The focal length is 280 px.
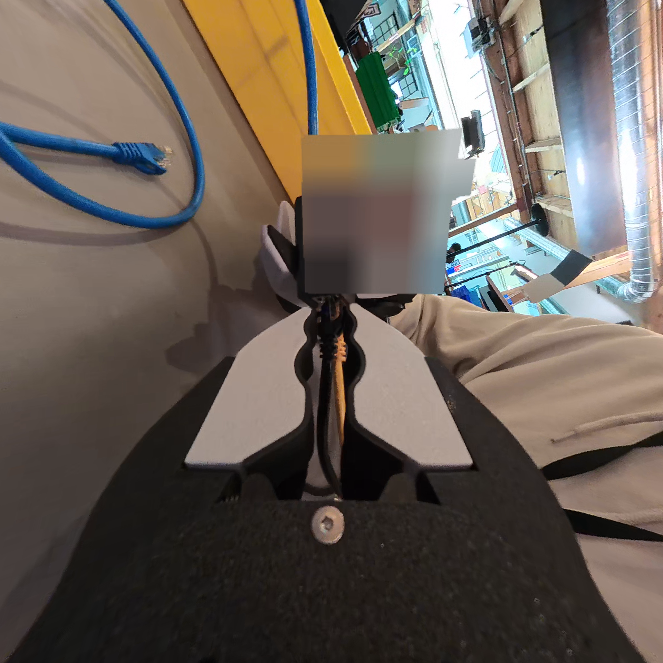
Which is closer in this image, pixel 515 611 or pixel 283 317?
pixel 515 611

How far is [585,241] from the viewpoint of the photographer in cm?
358.7

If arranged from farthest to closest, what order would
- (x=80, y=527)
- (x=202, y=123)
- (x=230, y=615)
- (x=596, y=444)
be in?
1. (x=596, y=444)
2. (x=202, y=123)
3. (x=80, y=527)
4. (x=230, y=615)

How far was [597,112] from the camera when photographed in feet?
9.89

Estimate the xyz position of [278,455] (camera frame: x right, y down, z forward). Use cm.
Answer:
(-1.3, 3.0, 6.7)

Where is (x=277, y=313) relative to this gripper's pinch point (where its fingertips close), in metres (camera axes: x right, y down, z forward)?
(-0.047, -0.007, 0.108)

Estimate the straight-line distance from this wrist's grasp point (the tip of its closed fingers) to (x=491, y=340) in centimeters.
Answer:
33.4

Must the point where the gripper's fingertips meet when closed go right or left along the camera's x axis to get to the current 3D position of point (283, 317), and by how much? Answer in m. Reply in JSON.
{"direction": "left", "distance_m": 0.043}

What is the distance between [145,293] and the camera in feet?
0.49

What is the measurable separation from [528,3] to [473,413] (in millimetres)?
7581

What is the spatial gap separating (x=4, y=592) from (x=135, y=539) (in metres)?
0.08

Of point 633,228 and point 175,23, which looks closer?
point 175,23

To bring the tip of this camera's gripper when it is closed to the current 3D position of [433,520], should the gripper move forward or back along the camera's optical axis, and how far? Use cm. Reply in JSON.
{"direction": "back", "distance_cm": 9.4}

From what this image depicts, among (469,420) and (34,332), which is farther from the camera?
(34,332)

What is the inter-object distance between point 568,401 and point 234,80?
19.37 inches

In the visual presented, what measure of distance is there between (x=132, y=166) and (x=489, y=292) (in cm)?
292.8

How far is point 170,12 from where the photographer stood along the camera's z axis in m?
0.25

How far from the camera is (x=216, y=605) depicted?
0.132ft

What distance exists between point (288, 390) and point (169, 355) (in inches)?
4.08

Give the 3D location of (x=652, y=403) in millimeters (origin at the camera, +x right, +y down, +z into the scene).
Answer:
(310, 69, 268)

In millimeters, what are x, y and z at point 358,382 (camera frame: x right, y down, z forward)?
(8, 15, 84)

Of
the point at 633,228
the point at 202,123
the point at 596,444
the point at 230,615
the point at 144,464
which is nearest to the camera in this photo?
the point at 230,615

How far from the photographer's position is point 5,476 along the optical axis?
0.09m

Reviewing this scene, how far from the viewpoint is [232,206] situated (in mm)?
242

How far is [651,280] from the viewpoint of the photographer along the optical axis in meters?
3.10

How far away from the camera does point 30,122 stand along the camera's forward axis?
0.13m
